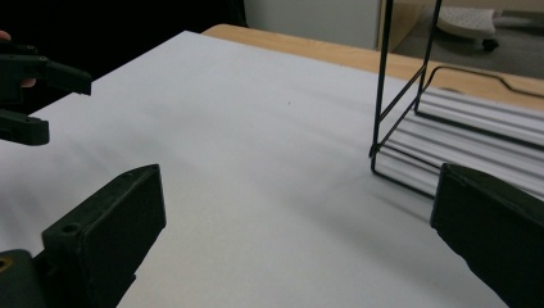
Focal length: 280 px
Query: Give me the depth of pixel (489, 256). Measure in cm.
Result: 7.1 centimeters.
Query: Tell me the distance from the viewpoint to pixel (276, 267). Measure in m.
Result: 0.228 meters.
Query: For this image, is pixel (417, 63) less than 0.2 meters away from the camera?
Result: No.
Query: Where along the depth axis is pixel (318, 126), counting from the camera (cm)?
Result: 33.9 centimeters.
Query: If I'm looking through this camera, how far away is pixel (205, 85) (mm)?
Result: 458 millimeters.
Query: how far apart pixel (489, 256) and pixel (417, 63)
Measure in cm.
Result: 42.8 centimeters.
